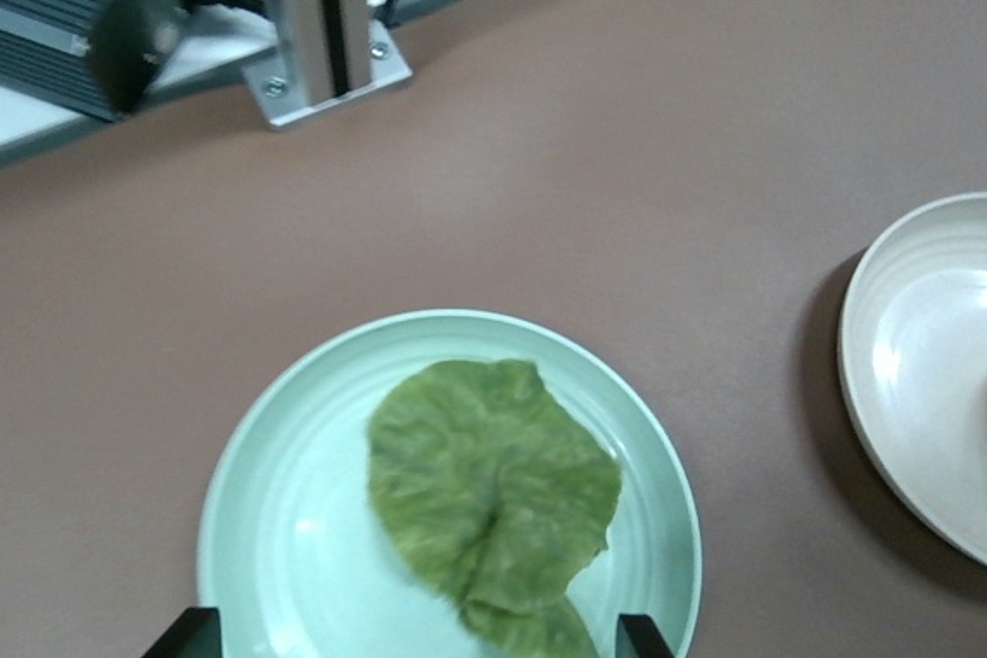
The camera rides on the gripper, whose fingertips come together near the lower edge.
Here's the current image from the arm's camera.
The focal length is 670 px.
How far to go forward till I'm level with the leaf? (in cm)
Answer:
12.2 cm.
Can you confirm the plate seen at (927, 299) lies to the right of the end effector? Return a boolean.
Answer:
True
What depth does the camera see the plate seen at (927, 299) at? (in cm)
Answer:
34.0 cm.
Checking alignment with the leaf: does the arm go left or right?
Answer:
Right.
up or down in the cam view to aim at the leaf
Answer:
Up.
